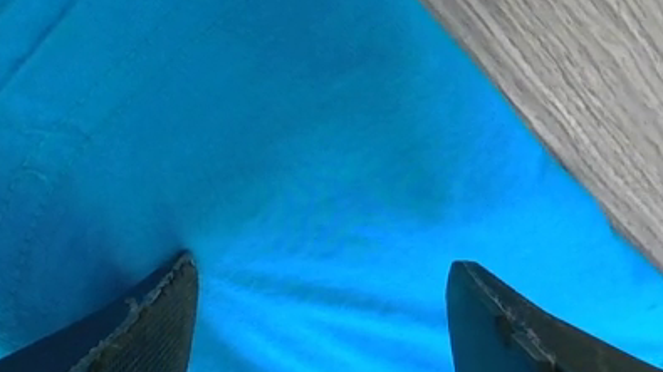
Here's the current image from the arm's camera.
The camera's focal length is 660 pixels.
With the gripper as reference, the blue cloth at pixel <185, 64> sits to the left.
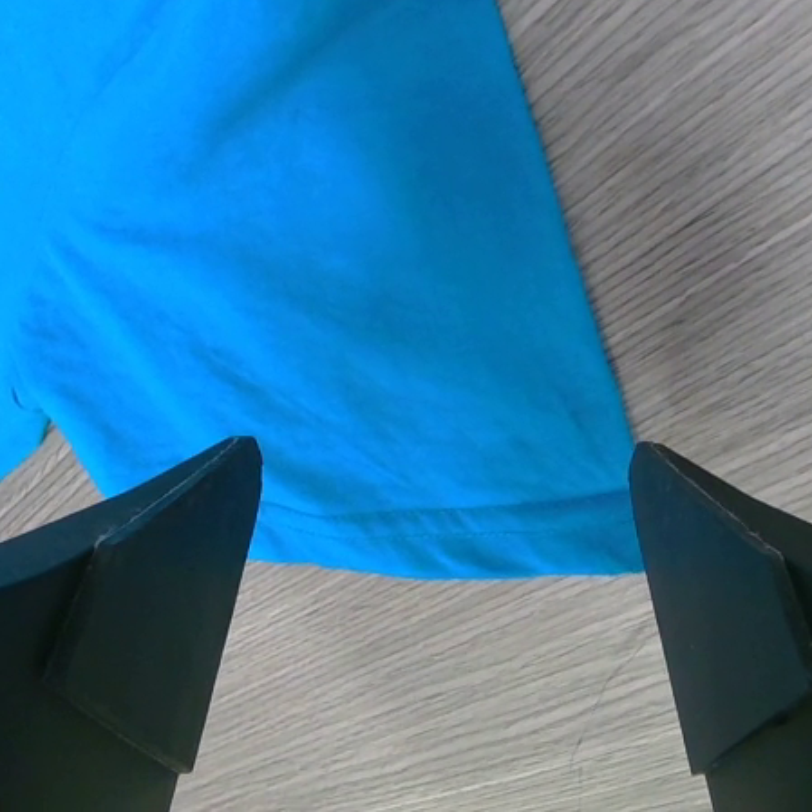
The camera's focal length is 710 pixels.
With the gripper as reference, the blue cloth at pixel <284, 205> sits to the left.
